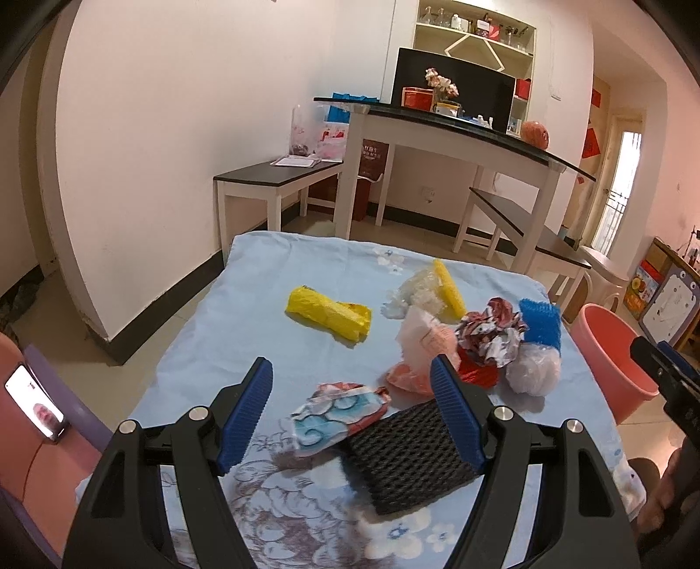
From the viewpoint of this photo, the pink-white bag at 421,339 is 20.0 centimetres away.
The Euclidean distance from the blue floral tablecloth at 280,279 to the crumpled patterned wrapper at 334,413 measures 21.1 centimetres.
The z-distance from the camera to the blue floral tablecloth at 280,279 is 33.5 centimetres.
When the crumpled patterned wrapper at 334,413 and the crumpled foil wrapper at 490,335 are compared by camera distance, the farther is the crumpled foil wrapper.
